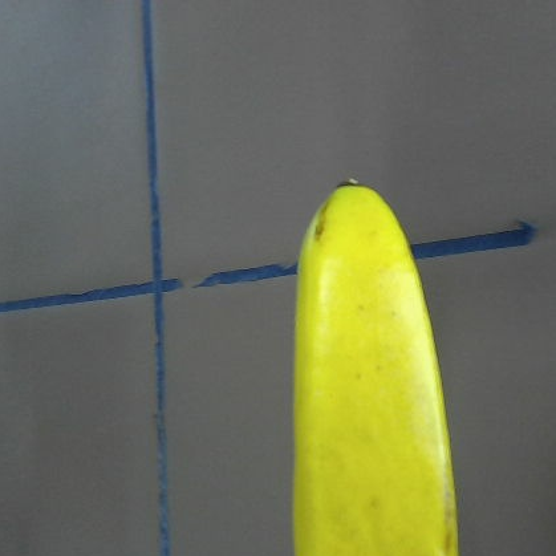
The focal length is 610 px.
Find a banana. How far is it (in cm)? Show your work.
Position in the image: (376, 511)
Edges: (295, 412), (444, 407)
Size in the image = √((444 - 295)² + (412 - 407)²) = 149 px
Actual size ≈ 3.1 cm
Distance from the camera = focal length · actual size / size in the image = 610 · 3.1 / 149 = 12.7 cm
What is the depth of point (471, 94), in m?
0.40
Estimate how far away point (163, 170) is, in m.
0.53
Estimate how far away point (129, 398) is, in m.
0.53
